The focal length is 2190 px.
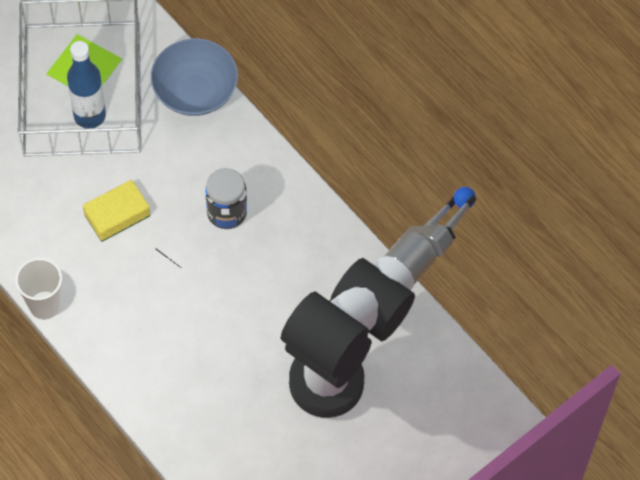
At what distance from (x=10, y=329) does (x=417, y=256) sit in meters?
1.357

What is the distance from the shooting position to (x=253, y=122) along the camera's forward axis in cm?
399.5

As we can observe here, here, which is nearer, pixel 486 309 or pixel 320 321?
pixel 320 321

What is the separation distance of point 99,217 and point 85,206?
34 mm

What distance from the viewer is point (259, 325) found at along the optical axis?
3.816 m

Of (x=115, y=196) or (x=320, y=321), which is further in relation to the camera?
(x=115, y=196)

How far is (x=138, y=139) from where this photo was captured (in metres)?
3.918

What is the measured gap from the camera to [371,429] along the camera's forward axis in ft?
12.249

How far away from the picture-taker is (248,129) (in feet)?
13.086

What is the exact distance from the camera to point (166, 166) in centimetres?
395.2

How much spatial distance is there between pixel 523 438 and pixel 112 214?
92.3 centimetres

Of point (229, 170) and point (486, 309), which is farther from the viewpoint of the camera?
point (486, 309)

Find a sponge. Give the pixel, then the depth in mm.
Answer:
(116, 210), 3867 mm

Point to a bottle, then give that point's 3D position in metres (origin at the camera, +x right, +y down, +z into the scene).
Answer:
(85, 88), at (-0.413, -0.267, 3.857)

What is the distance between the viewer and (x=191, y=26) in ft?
16.734

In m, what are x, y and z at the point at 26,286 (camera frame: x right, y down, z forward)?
(-0.508, 0.080, 3.784)

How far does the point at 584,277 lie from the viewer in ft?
15.847

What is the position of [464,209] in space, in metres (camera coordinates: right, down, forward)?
(0.250, -0.053, 3.786)

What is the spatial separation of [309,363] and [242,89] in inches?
60.66
